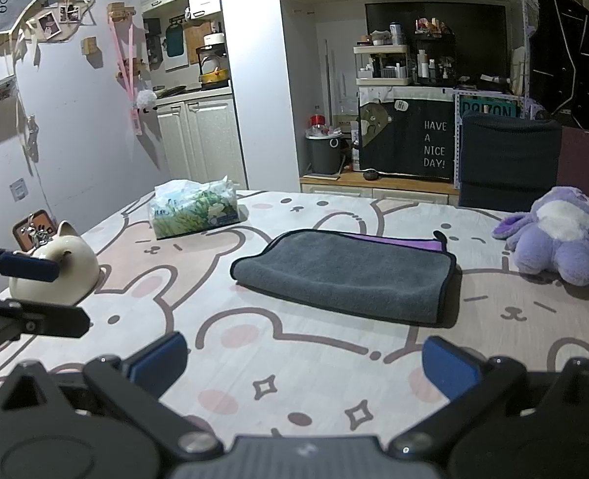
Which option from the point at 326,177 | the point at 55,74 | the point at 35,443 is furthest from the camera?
the point at 326,177

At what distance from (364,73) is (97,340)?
2.109 m

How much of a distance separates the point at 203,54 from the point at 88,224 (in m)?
1.965

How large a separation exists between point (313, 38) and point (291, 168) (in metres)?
0.980

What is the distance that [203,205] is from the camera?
686mm

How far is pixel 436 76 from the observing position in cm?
187.6

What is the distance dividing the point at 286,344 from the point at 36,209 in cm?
95.7

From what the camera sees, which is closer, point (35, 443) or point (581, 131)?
point (35, 443)

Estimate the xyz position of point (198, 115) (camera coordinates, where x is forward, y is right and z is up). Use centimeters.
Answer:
(257.4, -72.6, 93.6)

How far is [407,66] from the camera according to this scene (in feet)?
6.442

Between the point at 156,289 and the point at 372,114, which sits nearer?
the point at 156,289

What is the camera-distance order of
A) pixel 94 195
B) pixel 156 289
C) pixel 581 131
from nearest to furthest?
pixel 156 289, pixel 94 195, pixel 581 131

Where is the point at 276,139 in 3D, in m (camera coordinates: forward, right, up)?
(2.396, -0.126, 0.674)

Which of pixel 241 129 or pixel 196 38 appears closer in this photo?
pixel 241 129

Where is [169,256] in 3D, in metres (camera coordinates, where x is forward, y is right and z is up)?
(0.636, -0.226, -0.029)

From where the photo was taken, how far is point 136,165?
4.221 ft

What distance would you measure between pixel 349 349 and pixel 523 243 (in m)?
0.301

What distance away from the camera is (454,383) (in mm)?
101

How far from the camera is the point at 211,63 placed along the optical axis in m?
2.567

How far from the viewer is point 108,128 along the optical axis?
1.131 m

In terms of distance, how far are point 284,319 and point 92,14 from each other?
1.218 metres

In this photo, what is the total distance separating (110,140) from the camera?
1148mm

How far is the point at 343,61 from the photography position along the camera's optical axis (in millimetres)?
2388
